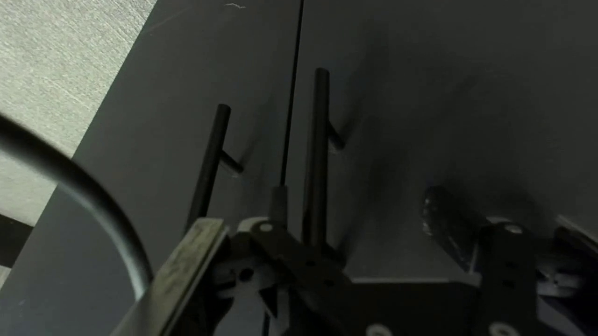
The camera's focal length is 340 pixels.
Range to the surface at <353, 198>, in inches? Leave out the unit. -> 8.1
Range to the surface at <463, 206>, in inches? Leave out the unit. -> 5.5
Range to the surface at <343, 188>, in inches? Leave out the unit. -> 8.4
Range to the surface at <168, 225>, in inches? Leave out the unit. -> 10.8
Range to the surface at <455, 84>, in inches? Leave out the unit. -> 8.5
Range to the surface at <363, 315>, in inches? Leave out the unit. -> 2.9
